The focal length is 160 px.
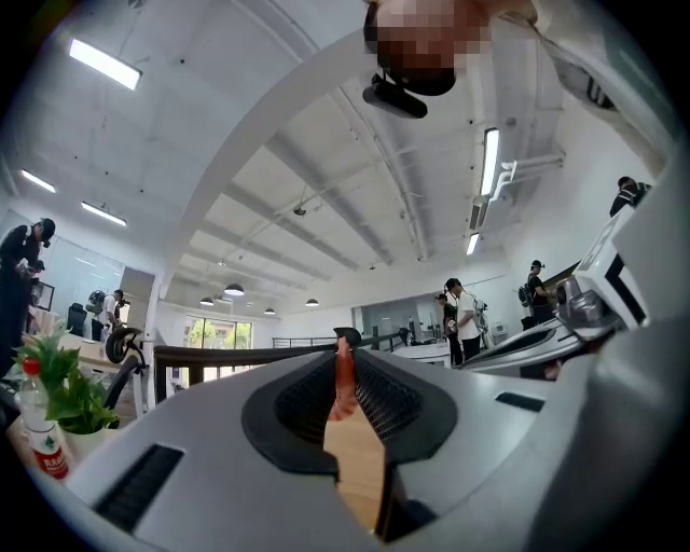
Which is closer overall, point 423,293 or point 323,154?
point 323,154

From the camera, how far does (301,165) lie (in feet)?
7.805

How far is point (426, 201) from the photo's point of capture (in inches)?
120.70

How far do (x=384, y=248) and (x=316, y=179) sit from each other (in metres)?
3.258

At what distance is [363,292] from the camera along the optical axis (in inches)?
242.55

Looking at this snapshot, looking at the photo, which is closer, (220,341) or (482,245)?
(482,245)

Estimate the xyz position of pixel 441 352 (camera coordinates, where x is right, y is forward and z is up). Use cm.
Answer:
(117.0, 165.7, -94.2)

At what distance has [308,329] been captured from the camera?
6069 mm

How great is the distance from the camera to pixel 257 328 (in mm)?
6213

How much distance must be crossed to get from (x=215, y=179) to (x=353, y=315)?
560.7 centimetres

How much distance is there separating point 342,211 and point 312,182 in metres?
1.007

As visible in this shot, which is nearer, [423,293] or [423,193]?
[423,193]

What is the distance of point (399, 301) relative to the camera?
567.0cm

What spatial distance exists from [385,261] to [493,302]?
3.900 meters

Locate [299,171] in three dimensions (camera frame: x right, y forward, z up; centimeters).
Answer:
(-72.0, 238.4, 166.4)

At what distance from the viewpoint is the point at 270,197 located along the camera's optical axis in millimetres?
3049

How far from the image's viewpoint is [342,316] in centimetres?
588.0

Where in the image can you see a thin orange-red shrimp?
(342, 380)
